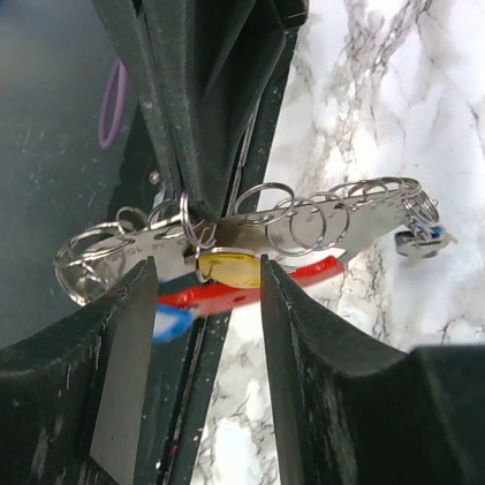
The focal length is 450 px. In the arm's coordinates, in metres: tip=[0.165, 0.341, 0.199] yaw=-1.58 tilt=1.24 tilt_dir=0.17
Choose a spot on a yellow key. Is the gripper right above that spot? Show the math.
Yellow key: at (229, 266)
Spot straight below the gripper: (226, 277)
Gap right in the image ≈ 0.001 m
Gap up in the image ≈ 0.003 m
Image right, in the arm's axes = (cos(yaw), sin(yaw)) = (cos(-1.58), sin(-1.58)) = (-0.009, -1.000)
Image up, in the arm's axes = (-sin(yaw), cos(yaw)) = (1.000, -0.009)
Move = gap right · image right + gap up · image up = 0.001 · (-0.009, -1.000) + 0.003 · (1.000, -0.009) = (0.003, -0.001) m
New position = tip + move = (0.165, 0.341) + (0.003, -0.001) = (0.168, 0.340) m
Distance to move = √(0.003² + (-0.001)²) = 0.003 m
Lined up (within 0.02 m)? 0.003 < 0.02, so yes
